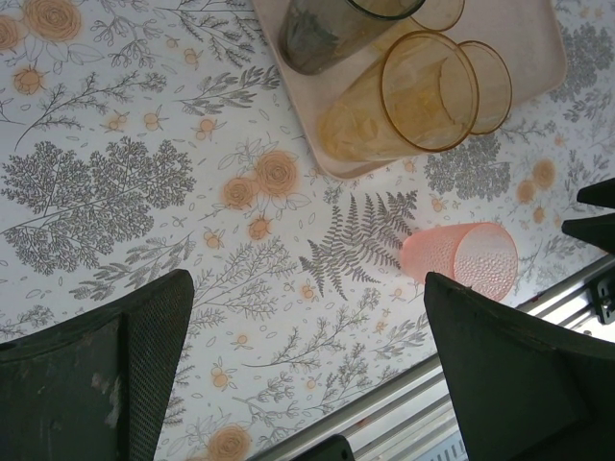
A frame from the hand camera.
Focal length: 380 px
Report the depth value at the spot at pixel column 194, row 347.
Answer: 0.35 meters.
I need the actual distance from the spot at pixel column 194, row 347 to the spot at pixel column 318, row 385, not the on-screen one.
Answer: 0.14 meters.
Give the depth of the spot at pixel column 555, row 445 relative to the camera.
Answer: 0.07 meters.
Pick the farther one: the spot at pixel column 245, row 378 or the spot at pixel column 50, row 354.
Answer: The spot at pixel column 245, row 378.
What depth would a depth sensor at the camera report for the spot at pixel column 549, row 407?
Answer: 0.07 meters.
the depth at the spot at pixel column 377, row 172?
Answer: 0.41 meters.
Report the depth value at the spot at pixel column 318, row 385.
Answer: 0.39 meters.
